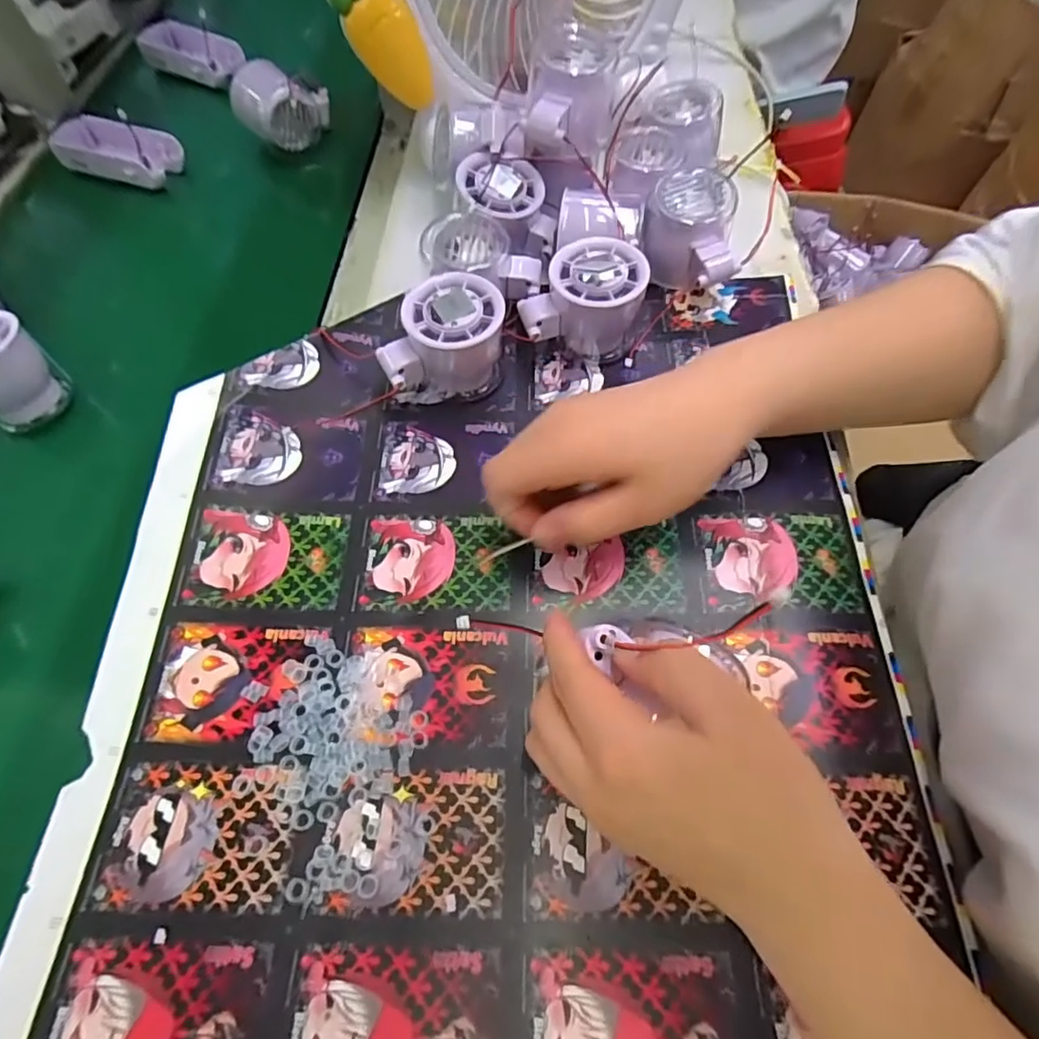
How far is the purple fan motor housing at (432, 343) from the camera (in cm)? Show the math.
Endpoints: (375, 353), (501, 353)
Actual span ≈ 7.8 cm
Span in pixels = 501 - 375 = 126 px
Focal length ≈ 590 px
Distance from the camera = focal length * actual span / span in pixels = 590 * 7.8 / 126 = 36.5 cm
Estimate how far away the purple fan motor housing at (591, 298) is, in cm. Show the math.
Endpoints: (621, 240), (572, 352)
Actual span ≈ 7.9 cm
Span in pixels = sqrt((621 - 572)^2 + (352 - 240)^2) = 122 px
Distance from the camera = focal length * actual span / span in pixels = 590 * 7.9 / 122 = 38.2 cm
